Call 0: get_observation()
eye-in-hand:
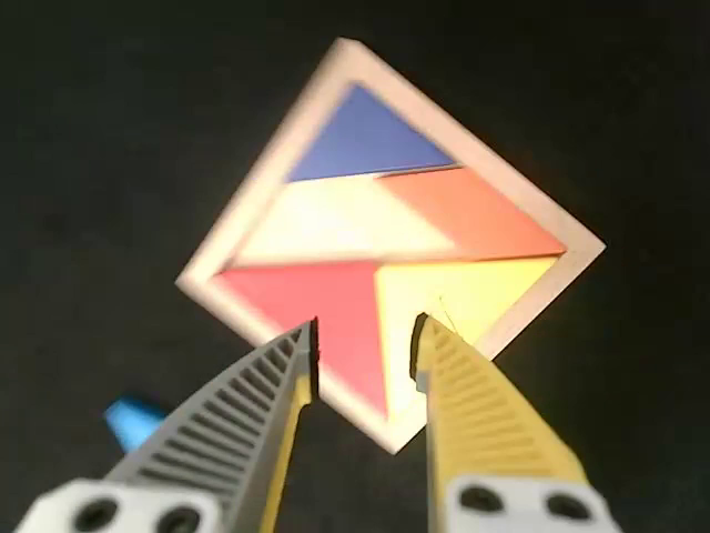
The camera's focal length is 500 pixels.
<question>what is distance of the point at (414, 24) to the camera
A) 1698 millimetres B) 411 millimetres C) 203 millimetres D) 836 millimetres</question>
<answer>C)</answer>
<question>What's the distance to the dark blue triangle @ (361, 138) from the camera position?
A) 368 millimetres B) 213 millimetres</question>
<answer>B)</answer>
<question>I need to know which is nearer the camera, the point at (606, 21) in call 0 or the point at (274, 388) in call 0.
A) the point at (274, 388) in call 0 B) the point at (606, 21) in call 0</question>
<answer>A)</answer>
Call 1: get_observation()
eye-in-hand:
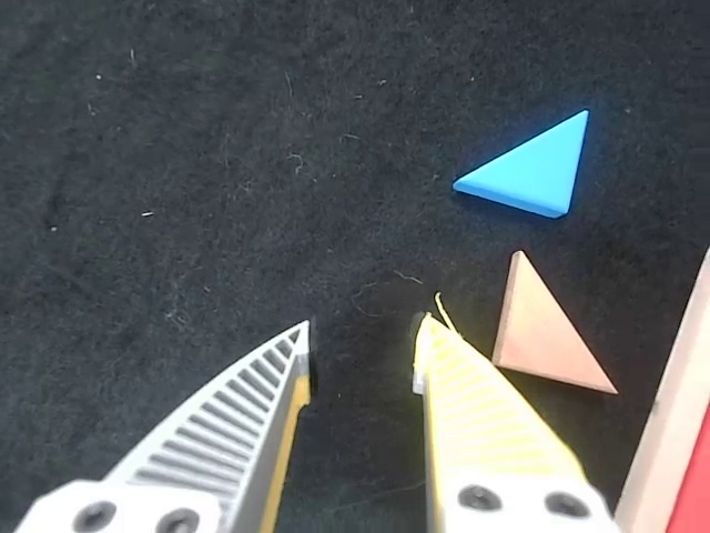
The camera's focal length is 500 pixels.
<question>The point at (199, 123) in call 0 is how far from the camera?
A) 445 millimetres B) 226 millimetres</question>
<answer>B)</answer>
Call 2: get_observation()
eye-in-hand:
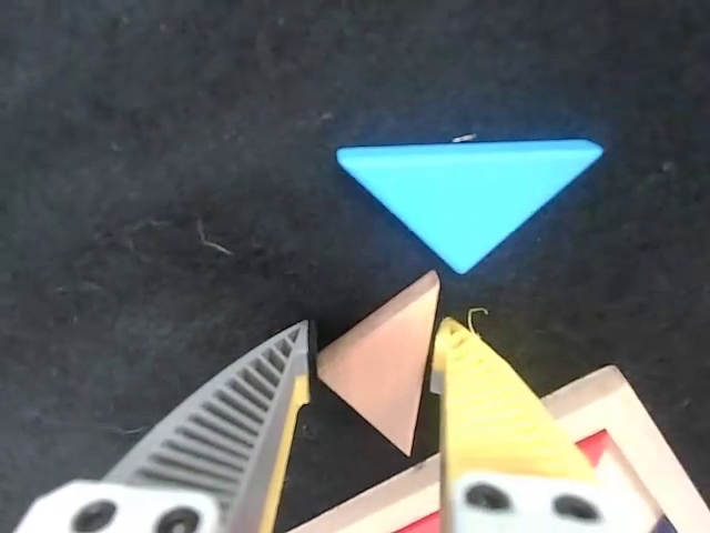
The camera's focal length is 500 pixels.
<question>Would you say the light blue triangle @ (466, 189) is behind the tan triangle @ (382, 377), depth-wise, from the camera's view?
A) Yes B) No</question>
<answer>B)</answer>
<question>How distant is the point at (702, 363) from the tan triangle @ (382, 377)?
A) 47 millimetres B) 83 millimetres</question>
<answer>B)</answer>
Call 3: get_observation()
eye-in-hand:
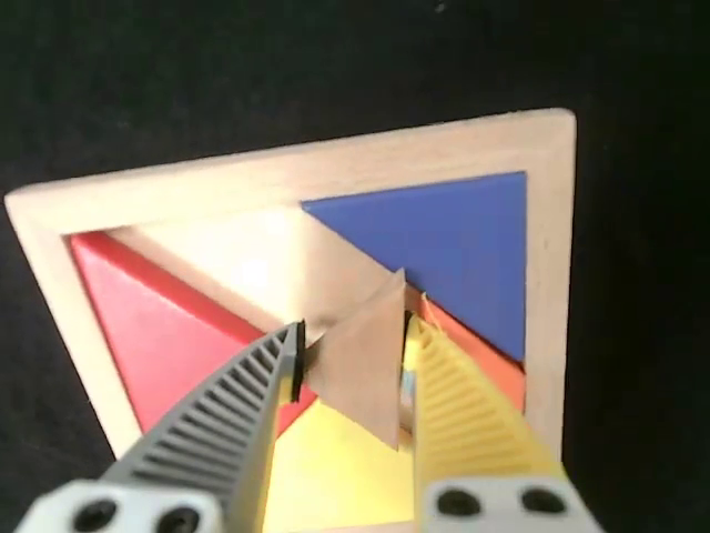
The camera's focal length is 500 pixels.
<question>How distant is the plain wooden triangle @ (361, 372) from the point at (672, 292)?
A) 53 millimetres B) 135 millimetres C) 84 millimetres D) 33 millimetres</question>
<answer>C)</answer>
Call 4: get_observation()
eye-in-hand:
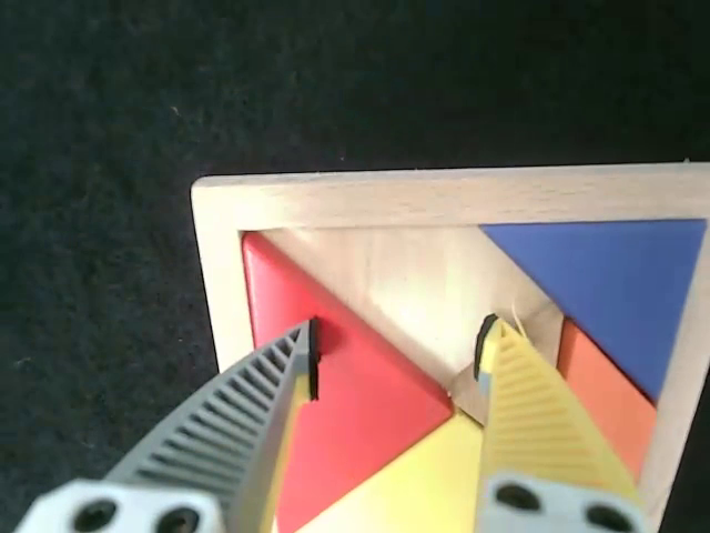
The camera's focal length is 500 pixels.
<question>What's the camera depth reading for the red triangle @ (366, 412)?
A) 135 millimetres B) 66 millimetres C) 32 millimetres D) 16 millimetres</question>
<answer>A)</answer>
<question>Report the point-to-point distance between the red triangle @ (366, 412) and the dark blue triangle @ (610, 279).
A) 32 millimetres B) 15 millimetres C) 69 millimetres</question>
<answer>C)</answer>
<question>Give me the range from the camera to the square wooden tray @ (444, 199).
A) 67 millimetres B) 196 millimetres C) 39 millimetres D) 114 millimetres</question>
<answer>D)</answer>
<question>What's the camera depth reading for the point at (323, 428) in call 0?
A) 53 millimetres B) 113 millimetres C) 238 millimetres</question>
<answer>C)</answer>
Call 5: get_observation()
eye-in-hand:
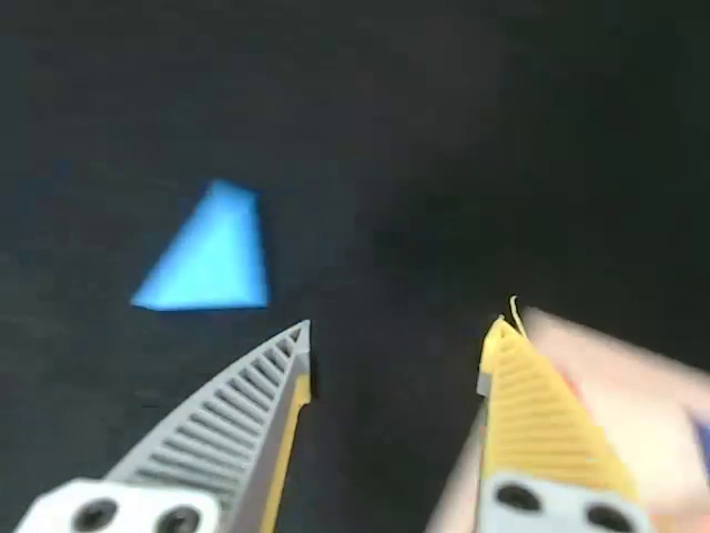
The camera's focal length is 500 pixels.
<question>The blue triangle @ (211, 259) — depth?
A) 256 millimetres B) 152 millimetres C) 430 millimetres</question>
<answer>B)</answer>
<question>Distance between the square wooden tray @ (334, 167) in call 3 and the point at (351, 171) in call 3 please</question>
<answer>4 millimetres.</answer>
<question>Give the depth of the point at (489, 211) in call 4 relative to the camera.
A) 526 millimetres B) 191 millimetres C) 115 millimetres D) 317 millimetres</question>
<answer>C)</answer>
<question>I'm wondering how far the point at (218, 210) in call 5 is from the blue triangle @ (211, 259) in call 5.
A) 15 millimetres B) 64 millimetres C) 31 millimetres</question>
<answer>A)</answer>
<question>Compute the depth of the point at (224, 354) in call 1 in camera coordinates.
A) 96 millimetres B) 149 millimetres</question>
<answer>B)</answer>
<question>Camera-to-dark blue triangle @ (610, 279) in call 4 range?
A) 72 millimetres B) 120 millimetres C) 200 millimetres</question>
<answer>B)</answer>
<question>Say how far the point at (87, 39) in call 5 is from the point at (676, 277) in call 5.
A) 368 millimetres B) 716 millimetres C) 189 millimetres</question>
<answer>C)</answer>
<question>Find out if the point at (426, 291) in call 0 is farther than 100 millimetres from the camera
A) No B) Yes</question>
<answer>B)</answer>
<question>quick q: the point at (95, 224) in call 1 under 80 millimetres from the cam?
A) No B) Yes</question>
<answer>A)</answer>
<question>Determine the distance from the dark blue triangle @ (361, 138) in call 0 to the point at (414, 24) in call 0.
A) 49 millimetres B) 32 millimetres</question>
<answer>A)</answer>
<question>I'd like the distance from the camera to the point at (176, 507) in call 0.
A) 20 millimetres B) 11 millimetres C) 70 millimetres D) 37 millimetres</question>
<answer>C)</answer>
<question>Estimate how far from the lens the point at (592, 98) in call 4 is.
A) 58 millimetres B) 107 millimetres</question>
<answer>B)</answer>
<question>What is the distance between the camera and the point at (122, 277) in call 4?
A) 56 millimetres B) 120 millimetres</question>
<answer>B)</answer>
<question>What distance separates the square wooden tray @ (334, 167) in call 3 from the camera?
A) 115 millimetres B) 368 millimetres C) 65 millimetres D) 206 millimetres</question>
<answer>A)</answer>
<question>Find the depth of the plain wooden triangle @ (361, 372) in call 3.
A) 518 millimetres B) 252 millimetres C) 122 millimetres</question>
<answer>C)</answer>
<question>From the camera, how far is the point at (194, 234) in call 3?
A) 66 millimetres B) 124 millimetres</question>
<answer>B)</answer>
